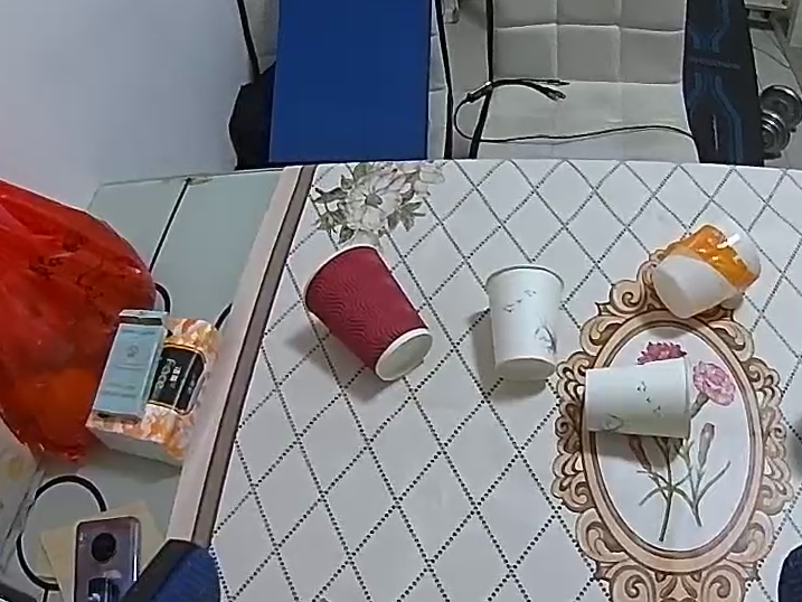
If you rotated the image a full 360 degrees, which side of the orange-and-white cup near (704,265) would the white cup near (521,323) be on, left or right?
A. right
B. left
B
If a card slides sideways across the lens and the red cup near (367,313) is still visible after the white cup near (521,323) is hidden, which side did the card come from, right or left?
A. left
B. right
B
To set a cup down right next to the red bag near (13,275), which side of the image should it go on, left or right?
A. left
B. right
A
Suppose the robot spins its wrist half a turn around the camera's viewing axis. Would the orange-and-white cup near (704,265) then appear left or right of the red cup near (367,313)?
A. right
B. left
B
Tapping the red bag near (13,275) on its right edge sends it which way, away from the centre or toward the centre of the image?
A. toward the centre
B. away from the centre
B
